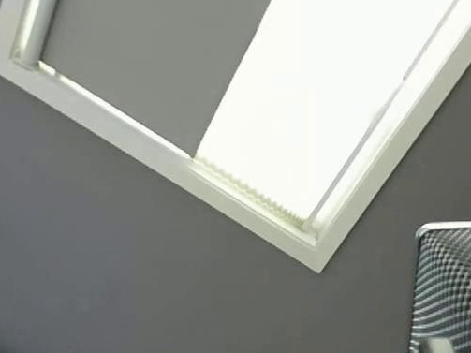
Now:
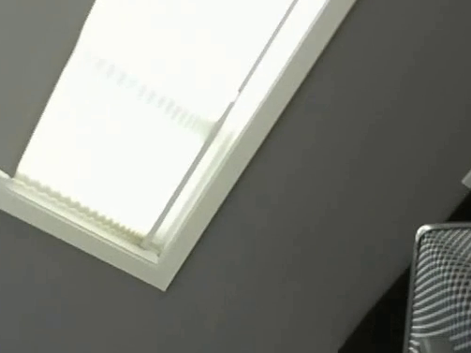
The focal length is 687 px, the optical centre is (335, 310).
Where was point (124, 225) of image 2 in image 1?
[286, 208]
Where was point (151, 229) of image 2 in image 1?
[311, 214]
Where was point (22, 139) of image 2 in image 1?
[203, 124]
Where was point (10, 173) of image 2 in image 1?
[191, 155]
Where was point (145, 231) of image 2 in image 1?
[306, 215]
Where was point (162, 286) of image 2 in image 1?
[317, 268]
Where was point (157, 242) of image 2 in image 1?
[316, 226]
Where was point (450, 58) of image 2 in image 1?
out of view
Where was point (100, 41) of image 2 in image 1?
[277, 31]
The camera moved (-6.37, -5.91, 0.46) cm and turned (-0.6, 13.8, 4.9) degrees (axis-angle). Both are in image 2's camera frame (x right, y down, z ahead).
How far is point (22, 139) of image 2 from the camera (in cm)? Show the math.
Same point in image 1: (203, 124)
Lens distortion: small
Corrected for the turn = (203, 124) rotated by (0.6, -13.8, -4.9) degrees = (1, 121)
Disparity in x = 1 − 22 = -21 px
Pixels from centre = 1 − 335 = -334 px
Depth = (focal length × move right − pixels from centre × move ahead) ÷ disparity = (687 × (-6.37) − (-334) × 0.46) ÷ (-21) = (-4376.19 − (-153.64)) ÷ (-21) = -4222.55 ÷ (-21) = 201.1 cm
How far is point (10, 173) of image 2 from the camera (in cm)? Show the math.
Same point in image 1: (191, 155)
Lens distortion: small
Corrected for the turn = (191, 155) rotated by (0.6, -13.8, -4.9) degrees = (-10, 155)
Disparity in x = -10 − 10 = -20 px
Pixels from centre = -10 − 335 = -345 px
Depth = (focal length × move right − pixels from centre × move ahead) ÷ disparity = (687 × (-6.37) − (-345) × 0.46) ÷ (-20) = (-4376.19 − (-158.7)) ÷ (-20) = -4217.49 ÷ (-20) = 210.9 cm
